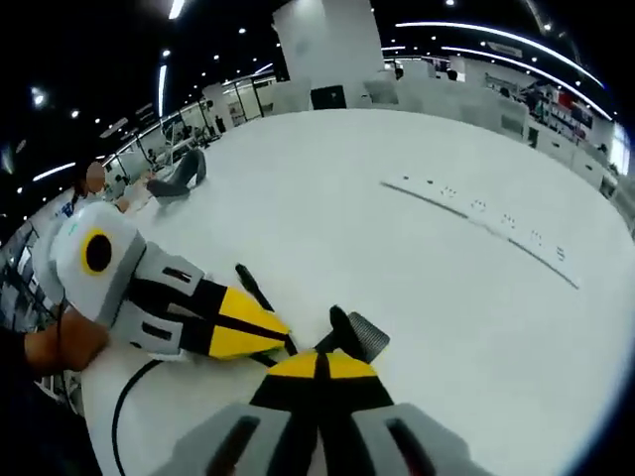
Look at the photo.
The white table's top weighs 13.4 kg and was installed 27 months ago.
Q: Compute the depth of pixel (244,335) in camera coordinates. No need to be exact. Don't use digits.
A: twelve centimetres
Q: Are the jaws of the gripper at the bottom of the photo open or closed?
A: They look closed.
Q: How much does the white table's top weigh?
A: The white table's top weighs 13.4 kg.
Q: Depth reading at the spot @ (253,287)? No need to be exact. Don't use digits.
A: seventeen centimetres
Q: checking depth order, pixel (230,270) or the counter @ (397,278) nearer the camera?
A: the counter @ (397,278)
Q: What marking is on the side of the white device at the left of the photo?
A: It has a yellow round marking with a black oval in its centre.
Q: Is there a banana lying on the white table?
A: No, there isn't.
